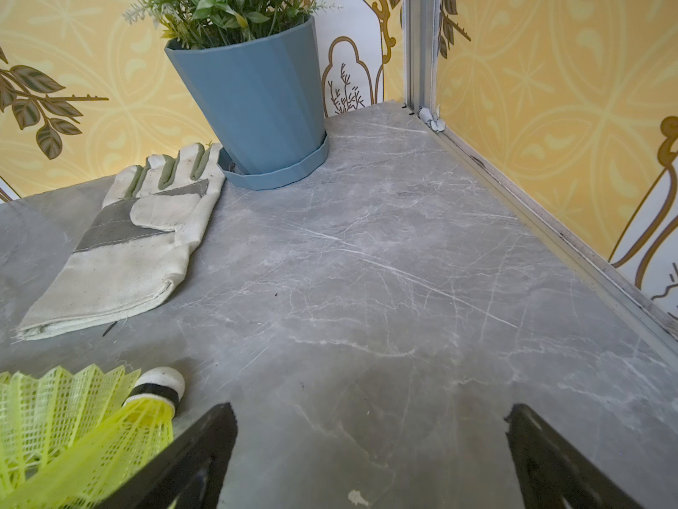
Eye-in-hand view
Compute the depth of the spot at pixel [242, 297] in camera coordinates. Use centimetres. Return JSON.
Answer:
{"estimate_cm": 23.5}
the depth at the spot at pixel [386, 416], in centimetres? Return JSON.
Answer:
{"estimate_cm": 15.8}
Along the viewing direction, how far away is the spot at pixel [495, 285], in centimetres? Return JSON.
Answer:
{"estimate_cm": 20.1}
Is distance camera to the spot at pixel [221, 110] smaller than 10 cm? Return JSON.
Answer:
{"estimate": false}
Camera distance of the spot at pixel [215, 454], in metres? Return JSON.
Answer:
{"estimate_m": 0.090}
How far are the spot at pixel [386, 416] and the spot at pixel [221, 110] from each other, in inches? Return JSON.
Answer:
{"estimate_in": 10.8}
